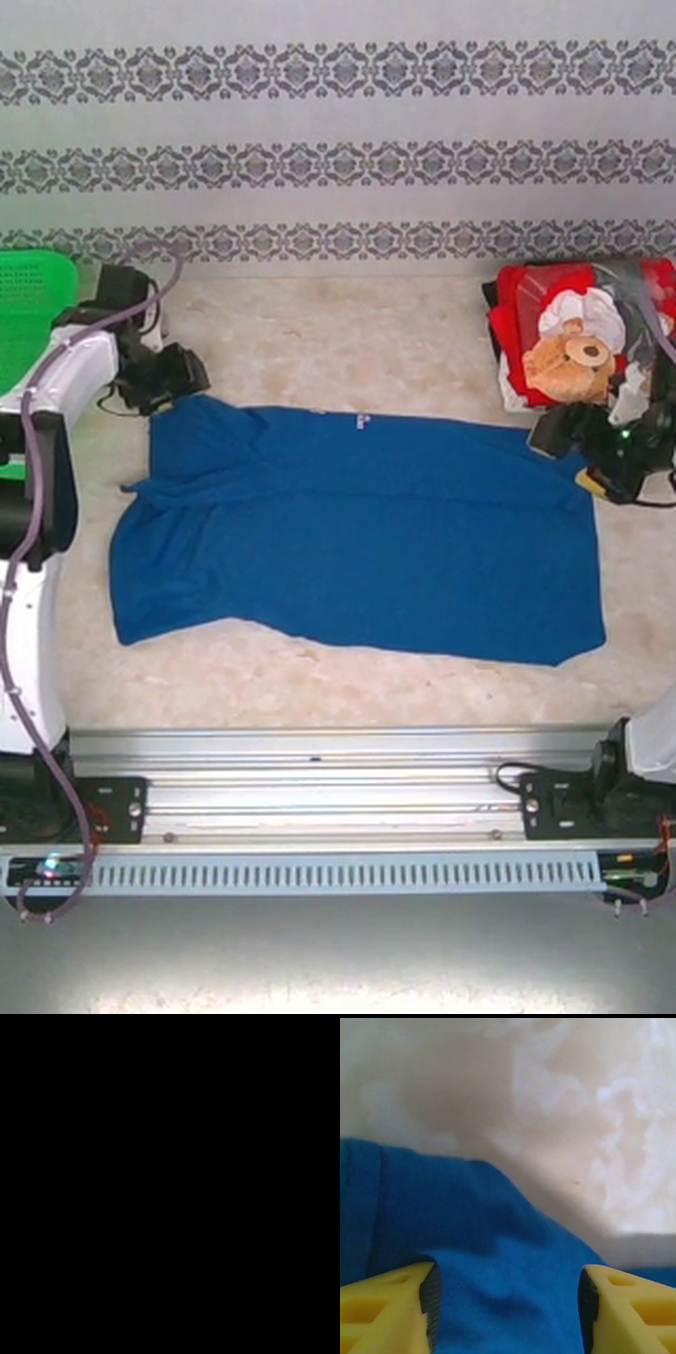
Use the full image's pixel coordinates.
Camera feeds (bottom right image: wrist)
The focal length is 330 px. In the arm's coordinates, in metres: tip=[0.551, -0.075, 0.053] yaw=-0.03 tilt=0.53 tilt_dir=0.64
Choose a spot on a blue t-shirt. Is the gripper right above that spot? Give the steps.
Blue t-shirt: at (454, 1216)
Going straight down, the gripper lands at: (493, 1262)
Gap right in the image ≈ -0.013 m
Gap up in the image ≈ 0.018 m
Image right, in the arm's axes = (cos(yaw), sin(yaw)) = (cos(-0.03), sin(-0.03)) = (1.000, -0.030)
Image up, in the arm's axes = (-sin(yaw), cos(yaw)) = (0.030, 1.000)
Move = gap right · image right + gap up · image up = -0.013 · (1.000, -0.030) + 0.018 · (0.030, 1.000) = (-0.012, 0.018) m
Target = tip + move = (0.551, -0.075) + (-0.012, 0.018) = (0.539, -0.057) m
Distance to move = √((-0.012)² + 0.018²) = 0.022 m
Lined up (within 0.02 m)? 0.022 ≥ 0.02, so no
